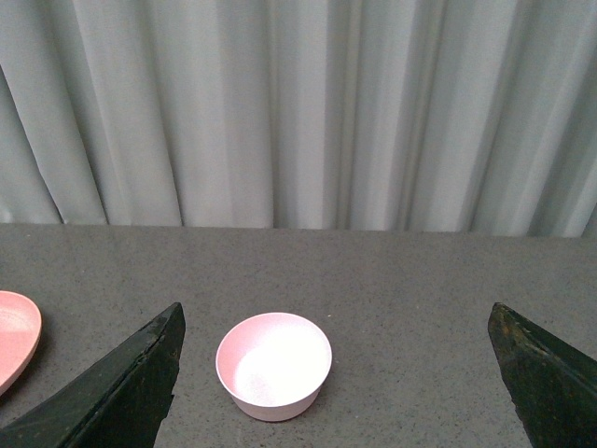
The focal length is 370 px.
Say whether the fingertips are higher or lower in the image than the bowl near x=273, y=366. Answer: higher
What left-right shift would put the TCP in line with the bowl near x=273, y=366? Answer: 3.8 centimetres left
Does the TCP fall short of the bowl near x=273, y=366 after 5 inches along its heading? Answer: yes
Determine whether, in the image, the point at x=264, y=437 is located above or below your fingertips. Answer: below
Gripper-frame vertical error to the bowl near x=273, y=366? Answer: 28.4 centimetres down
